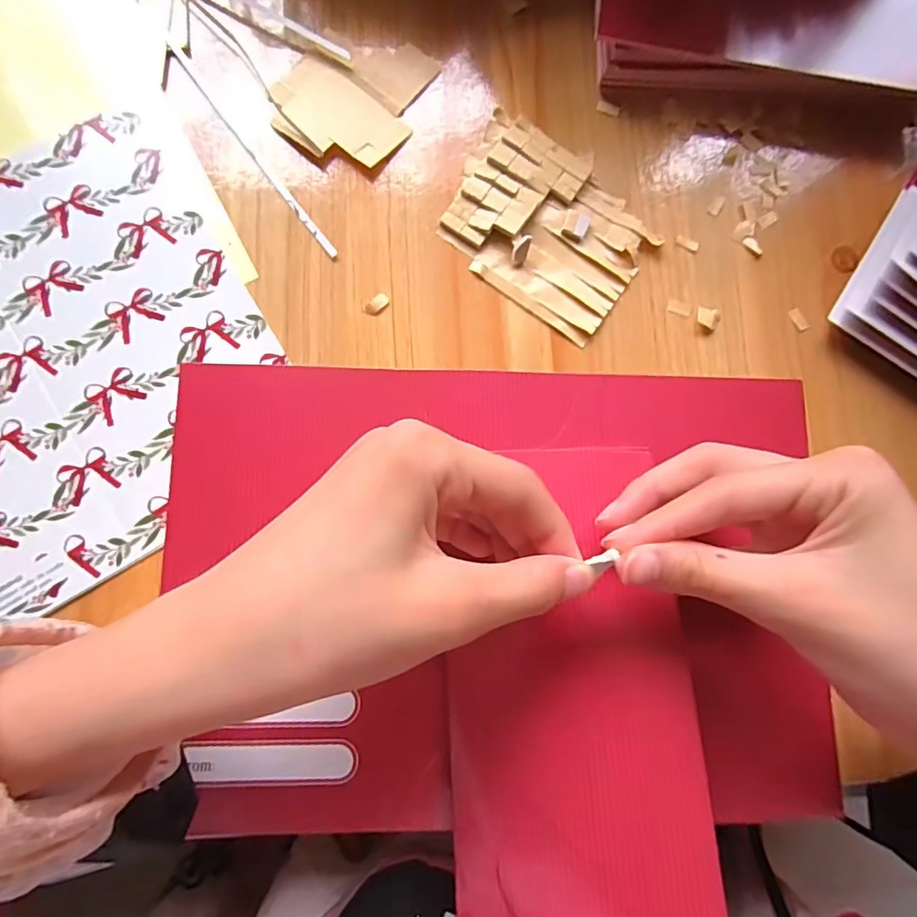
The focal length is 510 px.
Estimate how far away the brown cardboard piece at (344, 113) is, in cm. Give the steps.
Opposite edges: (270, 86), (427, 86)
True size ≈ 6.9 cm
Size in pixels = 427 − 270 = 157 px
Depth = focal length × true size ÷ size in pixels = 510 × 6.9 ÷ 157 = 22.4 cm
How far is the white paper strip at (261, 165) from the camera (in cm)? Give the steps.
Opposite edges: (168, 43), (335, 260)
True size ≈ 11.7 cm
Size in pixels = √((335 − 168)² + (260 − 43)²) = 274 px
Depth = focal length × true size ÷ size in pixels = 510 × 11.7 ÷ 274 = 21.8 cm
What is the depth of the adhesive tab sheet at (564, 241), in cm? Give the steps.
Opposite edges: (464, 165), (630, 282)
True size ≈ 8.8 cm
Size in pixels = √((630 − 464)² + (282 − 165)²) = 203 px
Depth = focal length × true size ÷ size in pixels = 510 × 8.8 ÷ 203 = 22.1 cm
